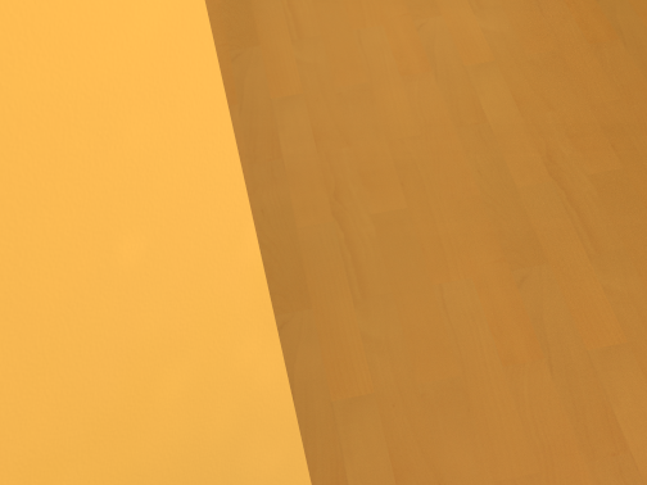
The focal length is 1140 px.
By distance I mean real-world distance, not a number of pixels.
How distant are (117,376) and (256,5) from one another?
5.88 ft

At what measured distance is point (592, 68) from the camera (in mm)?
2221

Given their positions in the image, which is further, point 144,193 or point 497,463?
point 497,463

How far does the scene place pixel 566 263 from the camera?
1821 millimetres

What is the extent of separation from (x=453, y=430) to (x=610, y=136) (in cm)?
73

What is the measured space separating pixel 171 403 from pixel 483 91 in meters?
1.41

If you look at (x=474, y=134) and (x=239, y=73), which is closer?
(x=474, y=134)

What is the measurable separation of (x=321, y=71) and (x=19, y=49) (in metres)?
1.66

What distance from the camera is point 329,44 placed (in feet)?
7.85

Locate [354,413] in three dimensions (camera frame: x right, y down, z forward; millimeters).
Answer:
(46, 248, 1643)

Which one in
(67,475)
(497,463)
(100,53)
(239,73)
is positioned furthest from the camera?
(239,73)

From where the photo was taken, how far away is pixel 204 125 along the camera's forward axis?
33.3 inches

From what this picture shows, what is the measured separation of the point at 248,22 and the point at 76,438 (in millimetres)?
1758

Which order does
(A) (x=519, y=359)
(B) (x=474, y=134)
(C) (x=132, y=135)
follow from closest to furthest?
(C) (x=132, y=135) → (A) (x=519, y=359) → (B) (x=474, y=134)

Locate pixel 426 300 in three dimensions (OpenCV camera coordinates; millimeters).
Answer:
(164, 93, 1797)

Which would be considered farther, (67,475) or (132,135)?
(67,475)

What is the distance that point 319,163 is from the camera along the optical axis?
2095 millimetres

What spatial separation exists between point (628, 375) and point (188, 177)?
98cm

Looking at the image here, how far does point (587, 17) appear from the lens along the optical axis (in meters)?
2.36

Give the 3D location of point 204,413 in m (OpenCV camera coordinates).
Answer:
(-0.10, 0.15, 0.97)

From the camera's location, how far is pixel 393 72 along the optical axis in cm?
229

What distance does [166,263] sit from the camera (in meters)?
0.86

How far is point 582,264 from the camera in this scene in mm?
1813
